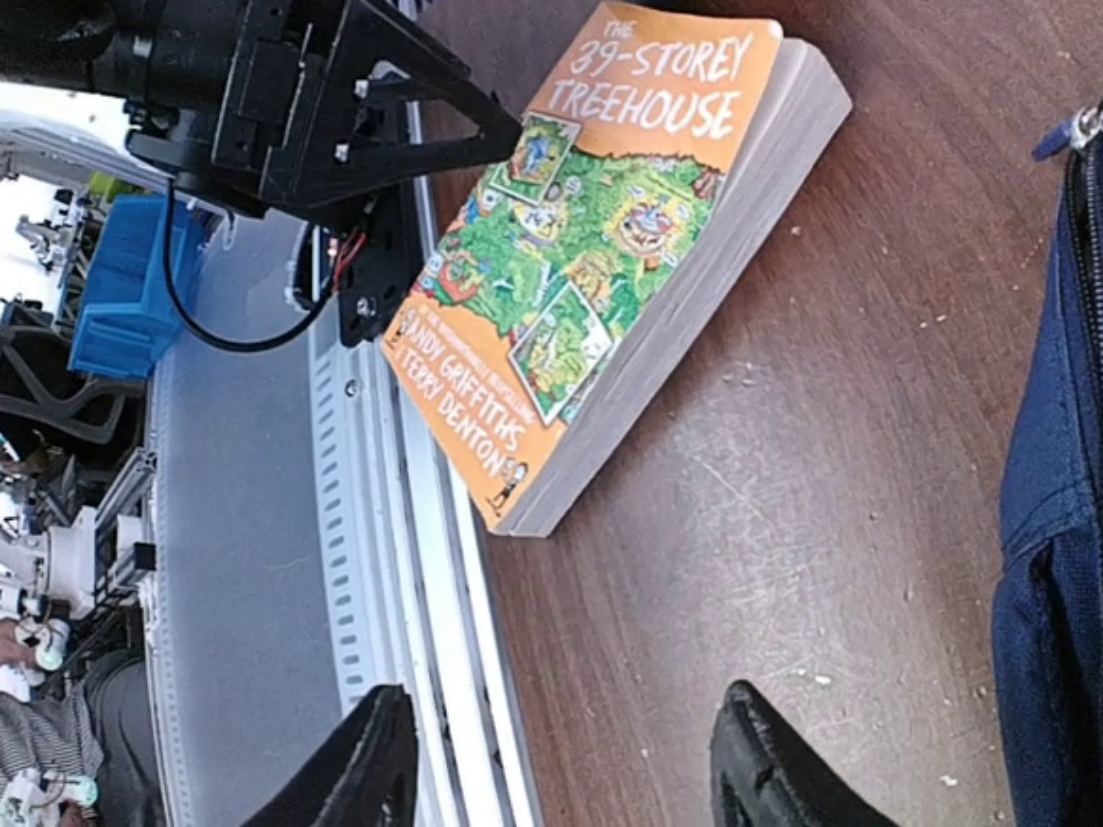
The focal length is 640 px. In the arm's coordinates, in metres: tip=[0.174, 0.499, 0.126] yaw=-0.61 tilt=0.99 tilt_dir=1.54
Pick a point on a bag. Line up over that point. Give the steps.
Bag: at (1067, 617)
Spot straight below the gripper: (797, 651)
Gap right in the picture ≈ 0.078 m
Gap up in the picture ≈ 0.003 m
Picture right, in the arm's axes = (cos(yaw), sin(yaw)) = (cos(-0.61), sin(-0.61)) = (0.820, -0.573)
Picture up, in the arm's axes = (-sin(yaw), cos(yaw)) = (0.573, 0.820)
Move = gap right × picture right + gap up × picture up = 0.078 × (0.820, -0.573) + 0.003 × (0.573, 0.820) = (0.066, -0.042) m
Goal = tip + move = (0.174, 0.499) + (0.066, -0.042) = (0.240, 0.457) m
Length of the move = √(0.066² + (-0.042)²) = 0.078 m
Lined up before moving (within 0.02 m)? 0.078 ≥ 0.02, so no
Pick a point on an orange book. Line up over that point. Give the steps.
Orange book: at (572, 235)
Spot straight below the gripper: (797, 651)
Gap right in the picture ≈ -0.057 m
Gap up in the picture ≈ 0.148 m
Picture right, in the arm's axes = (cos(yaw), sin(yaw)) = (cos(-0.61), sin(-0.61)) = (0.820, -0.573)
Picture up, in the arm's axes = (-sin(yaw), cos(yaw)) = (0.573, 0.820)
Move = gap right × picture right + gap up × picture up = -0.057 × (0.820, -0.573) + 0.148 × (0.573, 0.820) = (0.038, 0.154) m
Goal = tip + move = (0.174, 0.499) + (0.038, 0.154) = (0.212, 0.653) m
Length of the move = √(0.038² + 0.154²) = 0.159 m
Lined up before moving (within 0.02 m)? 0.159 ≥ 0.02, so no
